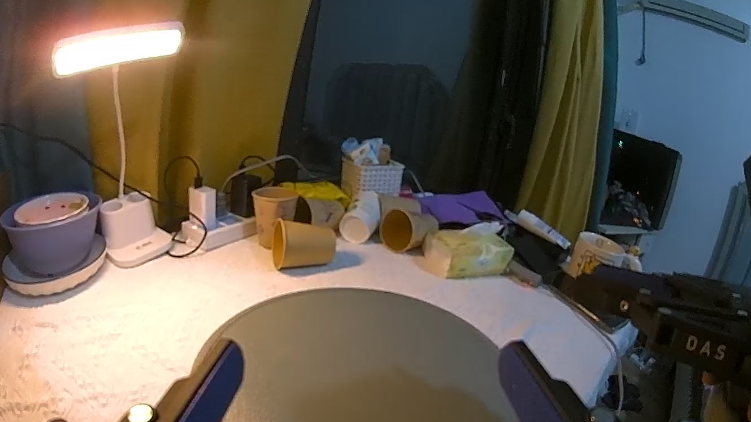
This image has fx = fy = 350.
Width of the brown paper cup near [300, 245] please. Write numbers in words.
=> six centimetres
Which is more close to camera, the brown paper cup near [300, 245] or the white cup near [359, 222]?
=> the brown paper cup
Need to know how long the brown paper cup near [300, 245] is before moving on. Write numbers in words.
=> nine centimetres
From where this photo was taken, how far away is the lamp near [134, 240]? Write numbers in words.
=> forty-three centimetres
